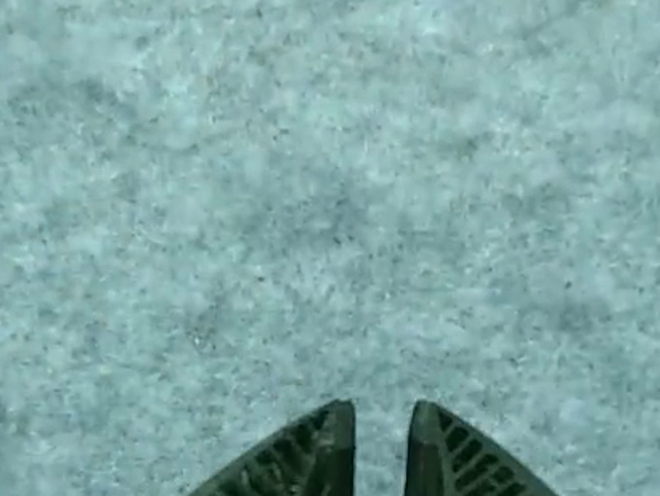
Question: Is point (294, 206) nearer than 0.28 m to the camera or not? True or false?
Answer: true

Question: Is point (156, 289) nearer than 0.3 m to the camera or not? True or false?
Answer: true

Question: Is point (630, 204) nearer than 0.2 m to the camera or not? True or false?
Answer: true

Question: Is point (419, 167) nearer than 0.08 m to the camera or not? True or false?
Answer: false

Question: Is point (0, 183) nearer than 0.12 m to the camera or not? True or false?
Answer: false

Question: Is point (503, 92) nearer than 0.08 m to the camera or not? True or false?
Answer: false

